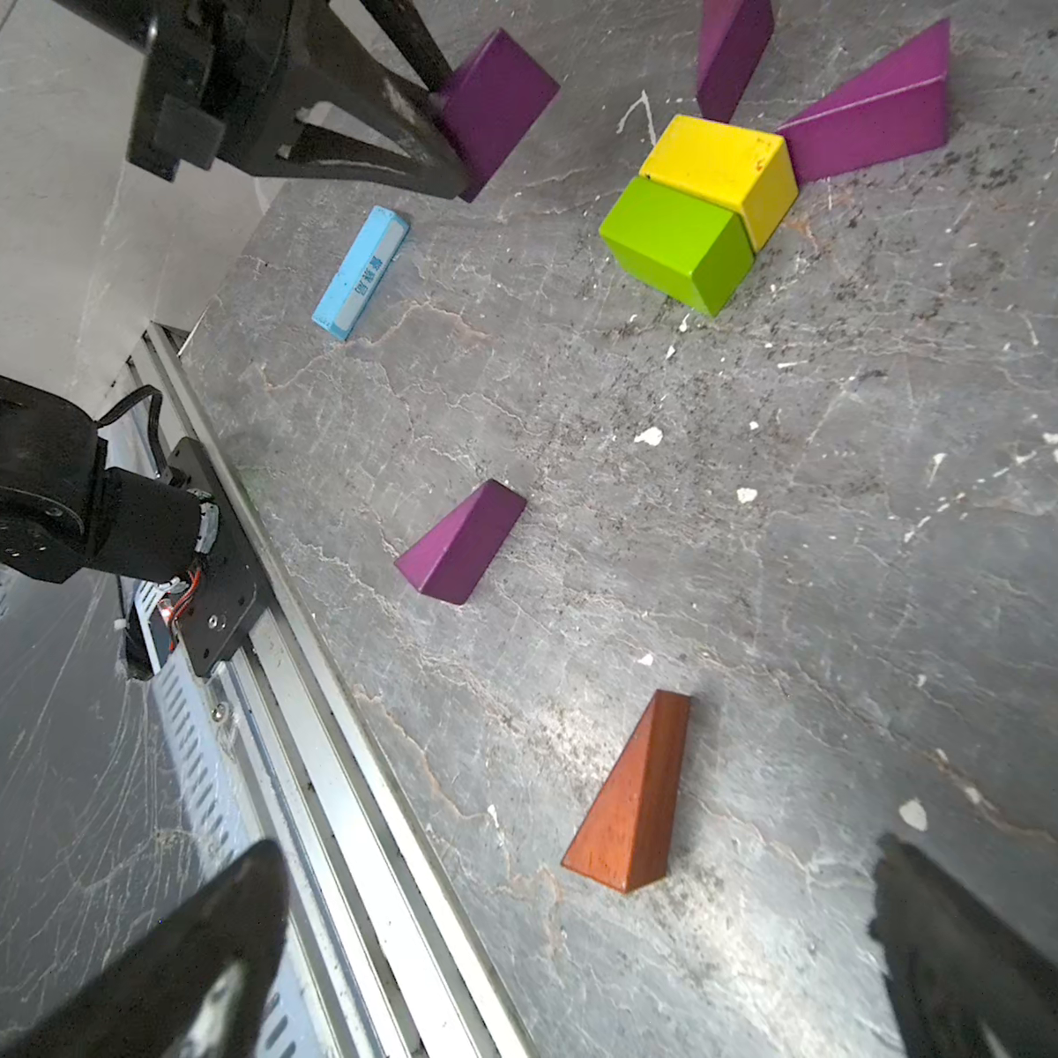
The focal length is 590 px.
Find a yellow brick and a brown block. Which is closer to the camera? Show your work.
Yellow brick: at (719, 163), depth ≈ 24.5 cm
Brown block: at (619, 850), depth ≈ 18.8 cm
Compare the depths: 18.8 < 24.5
Closer: brown block
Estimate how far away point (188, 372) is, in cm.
52.2
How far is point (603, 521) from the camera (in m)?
0.26
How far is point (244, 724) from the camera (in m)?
0.34
